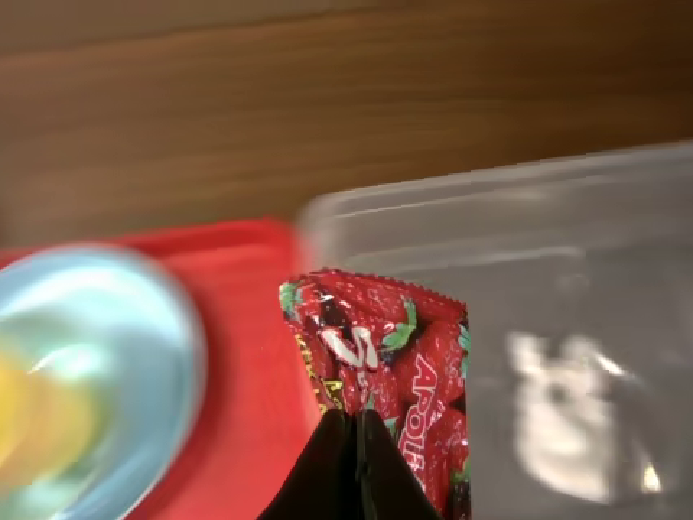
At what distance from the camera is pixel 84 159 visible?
37.1cm

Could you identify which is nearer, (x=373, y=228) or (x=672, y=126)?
(x=373, y=228)

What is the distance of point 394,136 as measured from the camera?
1.203 ft

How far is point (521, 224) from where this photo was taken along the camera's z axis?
0.285m

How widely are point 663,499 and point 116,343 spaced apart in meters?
0.341

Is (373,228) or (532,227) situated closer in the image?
(373,228)

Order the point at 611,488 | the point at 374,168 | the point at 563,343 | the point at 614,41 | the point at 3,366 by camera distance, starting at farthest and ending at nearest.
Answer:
the point at 614,41 > the point at 374,168 > the point at 563,343 > the point at 611,488 > the point at 3,366

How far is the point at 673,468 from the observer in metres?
0.265

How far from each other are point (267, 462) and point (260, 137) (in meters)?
0.237

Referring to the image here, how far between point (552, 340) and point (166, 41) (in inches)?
15.77

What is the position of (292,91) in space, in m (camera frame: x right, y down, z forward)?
(-0.045, -0.140, 0.389)

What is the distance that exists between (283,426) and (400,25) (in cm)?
34.5

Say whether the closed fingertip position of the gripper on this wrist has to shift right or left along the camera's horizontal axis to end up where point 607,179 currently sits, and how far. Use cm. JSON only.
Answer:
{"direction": "right", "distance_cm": 13.0}

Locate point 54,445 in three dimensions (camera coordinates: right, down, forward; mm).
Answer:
(-147, 93, 235)

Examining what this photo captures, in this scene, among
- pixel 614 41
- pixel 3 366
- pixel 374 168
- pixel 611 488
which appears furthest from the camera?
pixel 614 41

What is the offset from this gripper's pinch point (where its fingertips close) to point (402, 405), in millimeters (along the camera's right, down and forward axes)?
(12, -1, 13)

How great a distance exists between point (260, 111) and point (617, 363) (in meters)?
0.316

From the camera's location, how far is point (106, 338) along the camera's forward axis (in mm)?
307

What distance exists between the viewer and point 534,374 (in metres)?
0.289

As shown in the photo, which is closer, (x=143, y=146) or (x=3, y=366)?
(x=3, y=366)

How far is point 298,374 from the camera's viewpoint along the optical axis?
296 mm

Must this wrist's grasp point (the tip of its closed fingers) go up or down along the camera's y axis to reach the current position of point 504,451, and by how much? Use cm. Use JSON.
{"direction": "down", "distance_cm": 7.7}

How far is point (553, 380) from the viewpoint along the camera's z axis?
286mm

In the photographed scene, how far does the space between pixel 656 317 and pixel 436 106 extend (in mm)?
219

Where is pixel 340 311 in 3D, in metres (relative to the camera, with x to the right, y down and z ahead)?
(-0.002, 0.012, 0.115)

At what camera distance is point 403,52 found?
0.400 meters

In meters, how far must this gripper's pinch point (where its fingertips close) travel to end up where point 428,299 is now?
0.039
